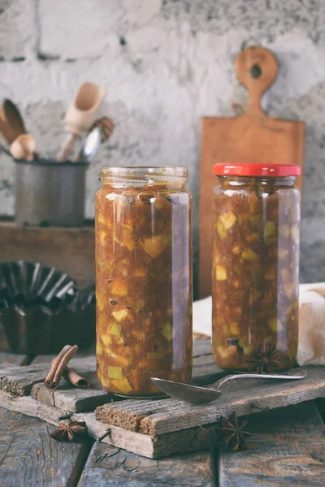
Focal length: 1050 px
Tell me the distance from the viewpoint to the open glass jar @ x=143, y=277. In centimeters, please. 76.1
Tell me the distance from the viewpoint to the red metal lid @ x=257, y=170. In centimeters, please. 80.2
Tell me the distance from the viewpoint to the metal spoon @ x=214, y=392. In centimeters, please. 75.3
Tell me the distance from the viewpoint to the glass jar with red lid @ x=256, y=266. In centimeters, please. 81.9
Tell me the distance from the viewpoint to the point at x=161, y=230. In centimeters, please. 76.1
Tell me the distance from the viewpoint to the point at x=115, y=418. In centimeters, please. 74.0
